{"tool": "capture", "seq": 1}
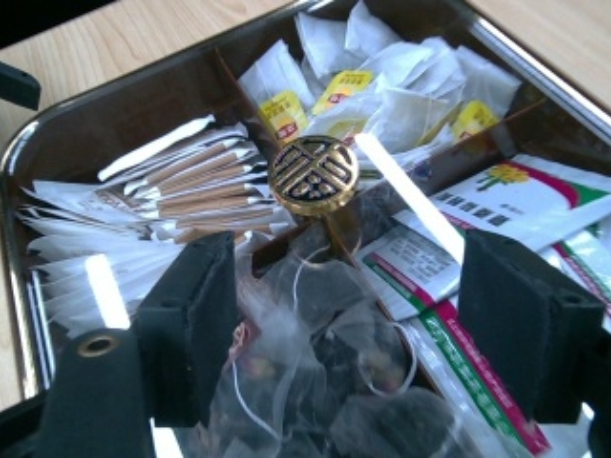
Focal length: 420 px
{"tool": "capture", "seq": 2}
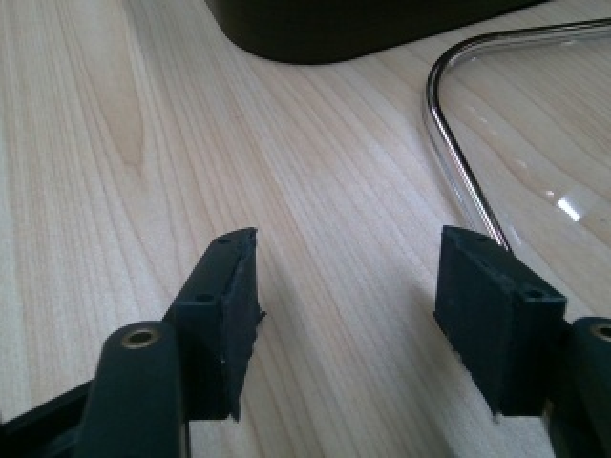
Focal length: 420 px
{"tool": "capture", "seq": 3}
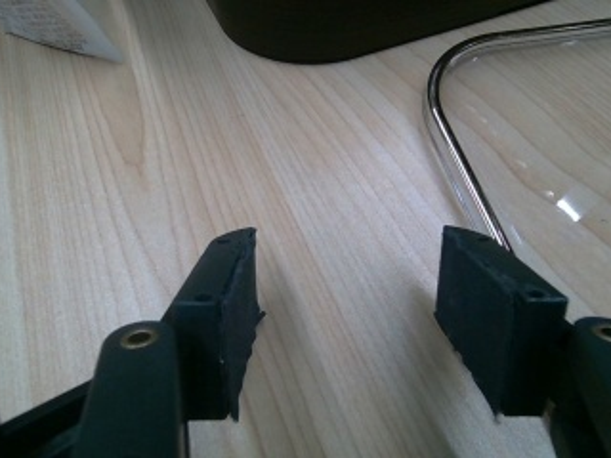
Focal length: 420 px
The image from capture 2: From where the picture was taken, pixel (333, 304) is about 10.9 centimetres away.
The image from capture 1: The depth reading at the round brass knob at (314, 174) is 14.8 centimetres.
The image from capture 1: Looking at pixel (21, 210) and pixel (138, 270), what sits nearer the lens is pixel (138, 270).
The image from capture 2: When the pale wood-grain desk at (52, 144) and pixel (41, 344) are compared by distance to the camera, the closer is pixel (41, 344).
